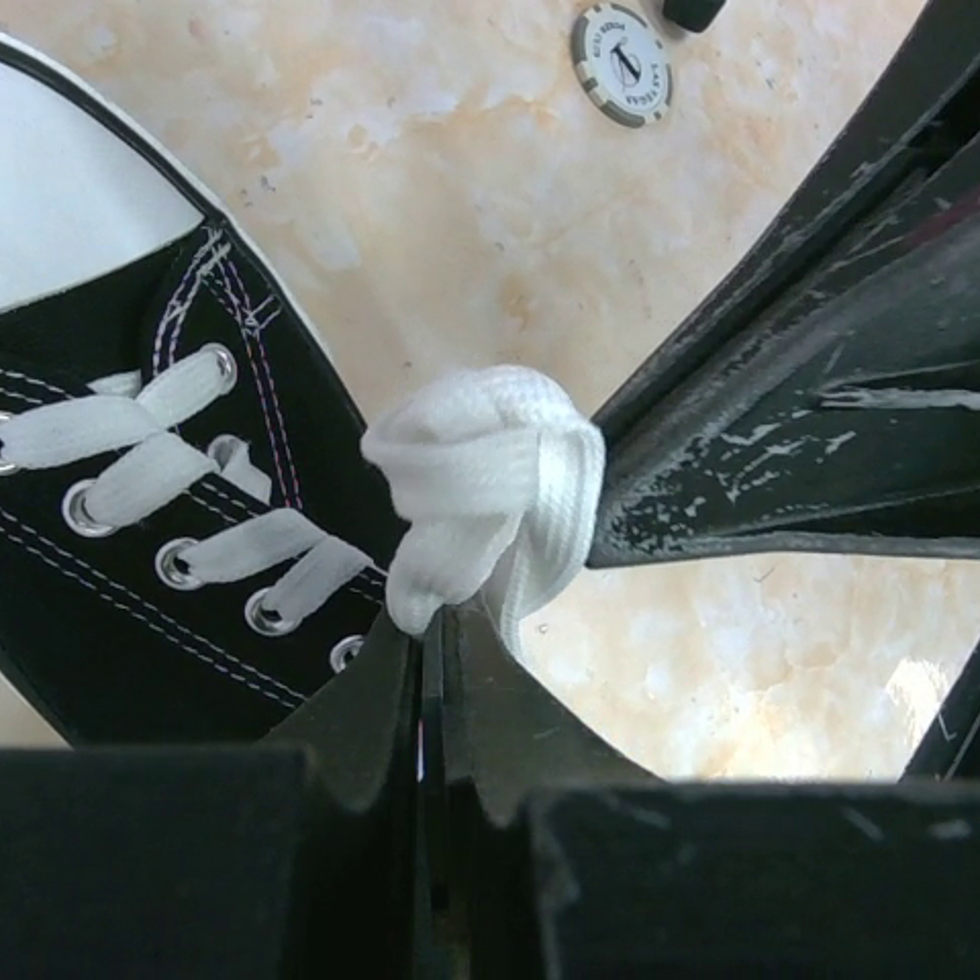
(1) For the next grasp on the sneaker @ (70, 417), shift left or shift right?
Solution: Left, as far as I can tell.
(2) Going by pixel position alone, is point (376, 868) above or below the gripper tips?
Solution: In the picture, point (376, 868) is below the gripper tips.
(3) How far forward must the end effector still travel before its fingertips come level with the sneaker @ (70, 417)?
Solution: Approximately 0.5 in.
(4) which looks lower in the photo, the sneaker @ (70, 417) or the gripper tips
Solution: The gripper tips are lower in the photo.
